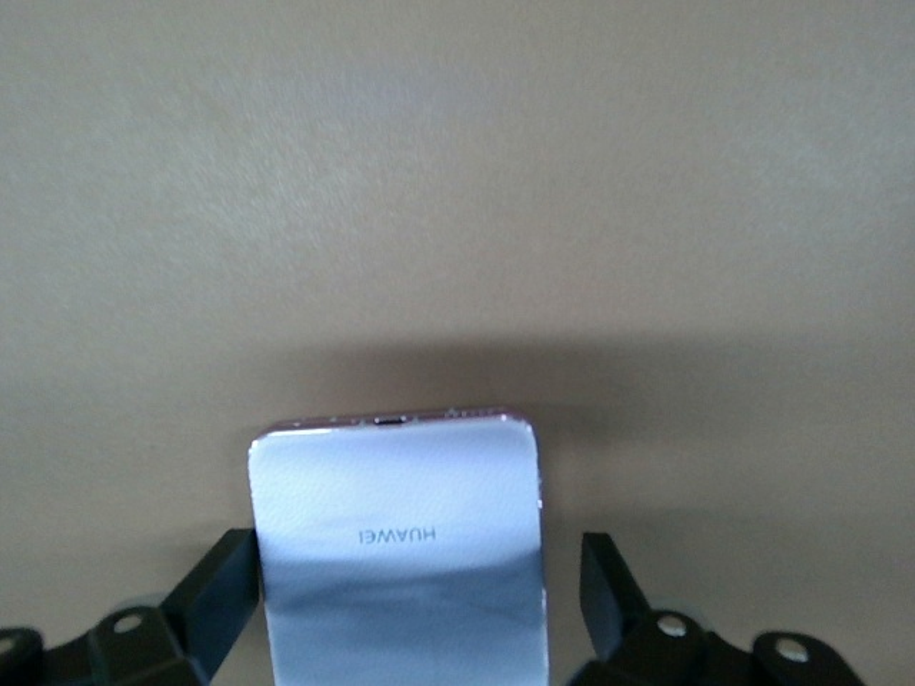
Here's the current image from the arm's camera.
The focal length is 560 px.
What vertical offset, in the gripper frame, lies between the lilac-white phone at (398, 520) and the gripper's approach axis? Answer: In the wrist view, the vertical jog that puts the tool tip in line with the lilac-white phone at (398, 520) is 20mm up.
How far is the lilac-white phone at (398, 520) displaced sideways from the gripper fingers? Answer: Laterally, the lilac-white phone at (398, 520) lies away from the gripper tips by 5mm to the left.
